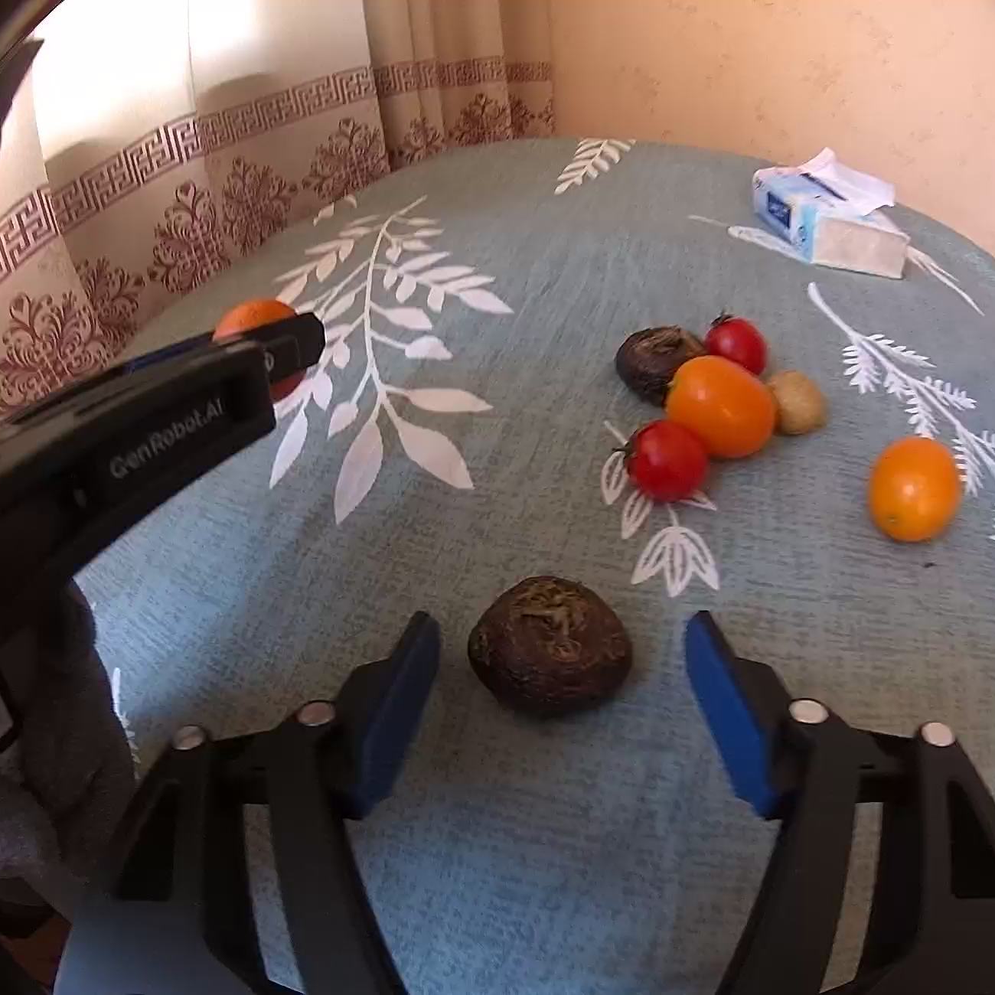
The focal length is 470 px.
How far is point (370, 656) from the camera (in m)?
0.127
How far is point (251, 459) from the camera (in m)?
0.183
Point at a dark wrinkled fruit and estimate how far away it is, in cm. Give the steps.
Position in the image: (552, 650)
Edge pixels: (498, 598), (602, 701)
Apparent size = sqrt((602 - 498)^2 + (701 - 598)^2) = 146 px
Real size ≈ 3.7 cm
Distance from the camera = focal length * real size / apparent size = 470 * 3.7 / 146 = 11.9 cm
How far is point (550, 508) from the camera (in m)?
0.161
